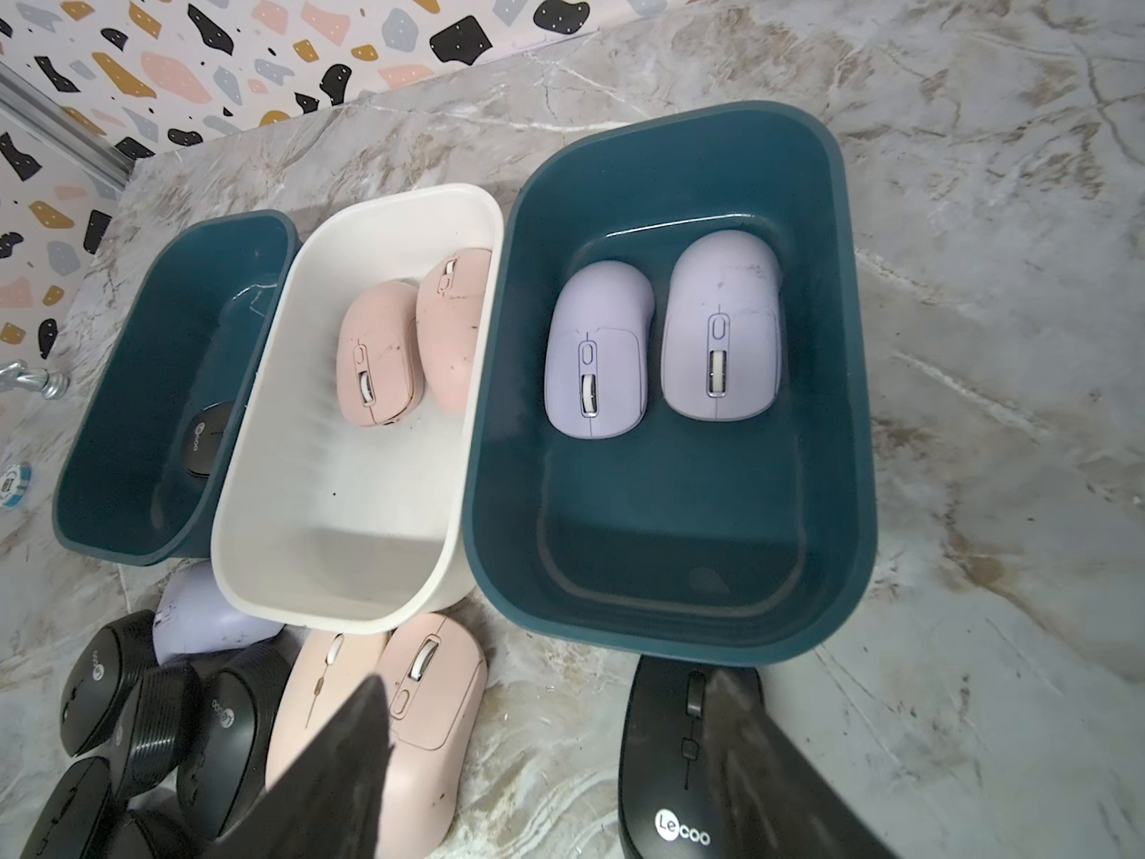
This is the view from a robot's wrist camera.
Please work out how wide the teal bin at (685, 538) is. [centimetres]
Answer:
16.3
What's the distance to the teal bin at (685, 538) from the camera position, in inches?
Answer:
9.6
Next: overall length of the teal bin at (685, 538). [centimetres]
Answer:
24.4
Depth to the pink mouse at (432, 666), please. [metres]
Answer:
0.245
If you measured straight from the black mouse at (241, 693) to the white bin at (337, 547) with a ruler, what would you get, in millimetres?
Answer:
89
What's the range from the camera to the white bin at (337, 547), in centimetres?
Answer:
32.0
